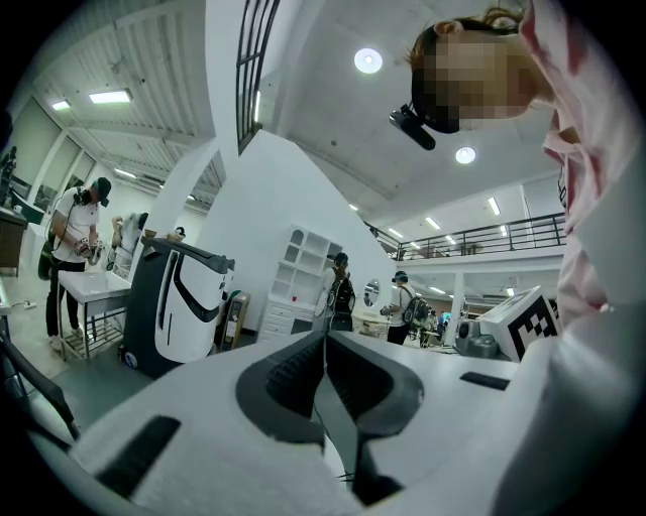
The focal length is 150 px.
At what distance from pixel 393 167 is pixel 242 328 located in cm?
669.2

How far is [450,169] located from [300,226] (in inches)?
224.60

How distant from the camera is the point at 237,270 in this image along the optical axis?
210.1cm

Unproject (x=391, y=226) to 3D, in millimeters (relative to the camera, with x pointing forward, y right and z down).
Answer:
(7775, 3693, -1646)

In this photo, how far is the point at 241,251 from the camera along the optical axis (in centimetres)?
214.6

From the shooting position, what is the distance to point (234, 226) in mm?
2136

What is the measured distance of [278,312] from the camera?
176.6 cm

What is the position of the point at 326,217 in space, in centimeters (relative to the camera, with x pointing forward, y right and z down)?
(274.7, 6.5, -72.6)

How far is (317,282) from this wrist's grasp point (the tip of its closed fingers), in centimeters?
235.7

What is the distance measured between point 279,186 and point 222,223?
1117 millimetres

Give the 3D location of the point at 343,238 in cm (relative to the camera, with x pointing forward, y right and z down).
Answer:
(284.3, 39.1, -34.4)

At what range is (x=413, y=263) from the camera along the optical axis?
16.463 ft

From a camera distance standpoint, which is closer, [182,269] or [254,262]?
[182,269]

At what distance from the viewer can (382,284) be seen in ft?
10.390

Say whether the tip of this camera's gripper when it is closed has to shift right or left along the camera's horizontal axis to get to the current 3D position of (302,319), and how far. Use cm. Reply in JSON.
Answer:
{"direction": "left", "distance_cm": 27.5}

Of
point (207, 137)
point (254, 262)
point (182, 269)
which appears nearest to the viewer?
point (182, 269)

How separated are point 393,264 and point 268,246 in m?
2.758

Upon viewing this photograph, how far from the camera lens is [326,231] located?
271.0cm

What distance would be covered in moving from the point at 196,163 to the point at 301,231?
1.656 m

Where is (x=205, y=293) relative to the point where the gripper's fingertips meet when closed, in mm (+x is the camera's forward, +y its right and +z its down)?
(783, -827, 208)

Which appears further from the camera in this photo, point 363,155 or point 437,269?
point 363,155

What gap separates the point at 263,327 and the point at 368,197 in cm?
714.2

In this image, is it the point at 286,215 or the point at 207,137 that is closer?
the point at 207,137

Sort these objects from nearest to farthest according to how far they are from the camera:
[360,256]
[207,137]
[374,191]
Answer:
1. [207,137]
2. [360,256]
3. [374,191]

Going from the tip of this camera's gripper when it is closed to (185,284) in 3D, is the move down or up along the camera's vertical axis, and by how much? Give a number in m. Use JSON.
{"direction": "down", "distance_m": 0.134}

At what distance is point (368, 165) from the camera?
5376mm

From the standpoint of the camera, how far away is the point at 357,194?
22.994 ft
